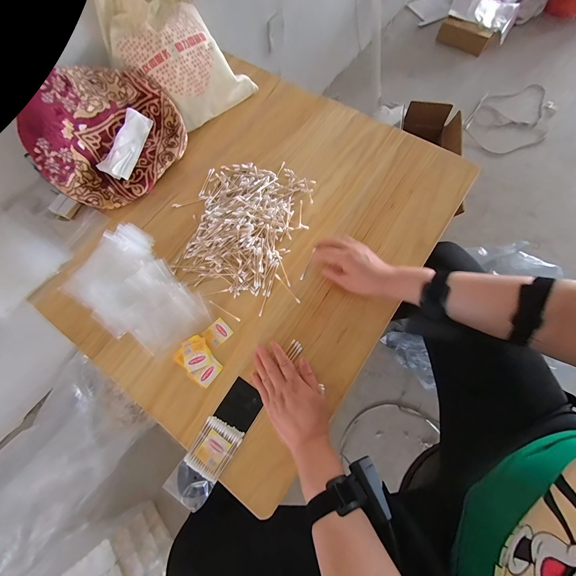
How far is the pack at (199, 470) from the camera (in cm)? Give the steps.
Edge pixels: (229, 424), (178, 501)
Actual span ≈ 14.2 cm
Apparent span = √((229 - 178)² + (501 - 424)²) = 92 px
Focal length ≈ 270 px
Distance = focal length · actual span / apparent span = 270 · 14.2 / 92 = 41.7 cm
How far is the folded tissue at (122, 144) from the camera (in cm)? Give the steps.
Edge pixels: (143, 115), (110, 176)
Actual span ≈ 14.4 cm
Apparent span = √((143 - 110)² + (176 - 115)²) = 69 px
Distance = focal length · actual span / apparent span = 270 · 14.4 / 69 = 56.3 cm
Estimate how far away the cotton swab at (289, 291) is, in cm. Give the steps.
Edge pixels: (275, 274), (300, 303)
Actual span ≈ 7.3 cm
Apparent span = √((300 - 275)² + (303 - 274)²) = 38 px
Distance = focal length · actual span / apparent span = 270 · 7.3 / 38 = 51.9 cm
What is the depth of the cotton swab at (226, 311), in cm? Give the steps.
Edge pixels: (208, 300), (240, 321)
Actual span ≈ 7.0 cm
Apparent span = √((240 - 208)² + (321 - 300)²) = 38 px
Distance = focal length · actual span / apparent span = 270 · 7.0 / 38 = 49.7 cm
